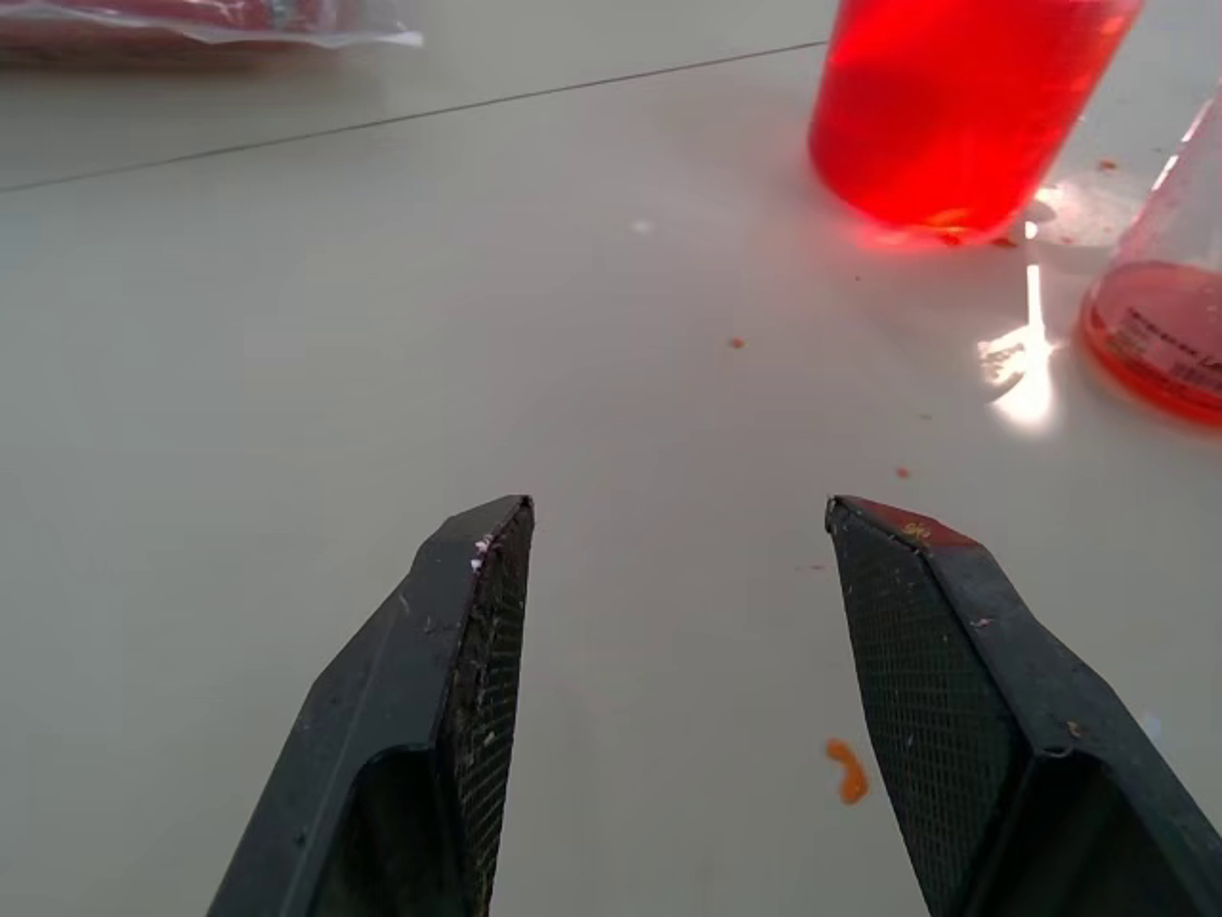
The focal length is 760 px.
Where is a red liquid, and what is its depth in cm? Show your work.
Location: (1152, 316)
Endpoints: (1151, 262), (1151, 402)
Size in pixels = 402 - 262 = 140 px
Real size ≈ 3.8 cm
Depth = focal length · real size / size in pixels = 760 · 3.8 / 140 = 20.6 cm
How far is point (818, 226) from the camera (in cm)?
25.8
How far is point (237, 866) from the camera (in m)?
0.054
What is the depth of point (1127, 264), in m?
0.208
